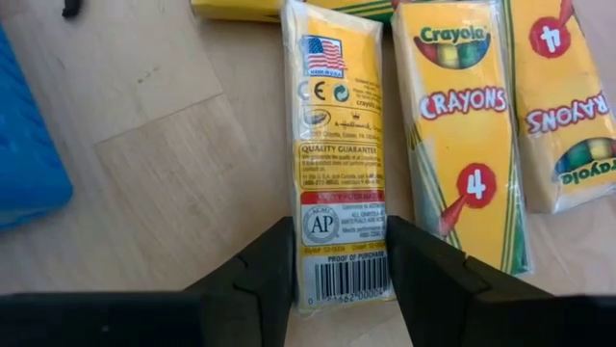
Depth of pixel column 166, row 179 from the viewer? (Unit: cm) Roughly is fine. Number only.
10
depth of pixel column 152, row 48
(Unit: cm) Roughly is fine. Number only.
11
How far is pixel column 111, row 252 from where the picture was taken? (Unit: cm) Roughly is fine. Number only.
10
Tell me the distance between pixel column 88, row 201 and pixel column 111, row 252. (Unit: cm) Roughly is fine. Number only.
2
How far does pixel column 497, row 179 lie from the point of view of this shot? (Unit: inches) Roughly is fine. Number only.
4
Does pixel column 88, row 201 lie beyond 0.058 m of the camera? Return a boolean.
True
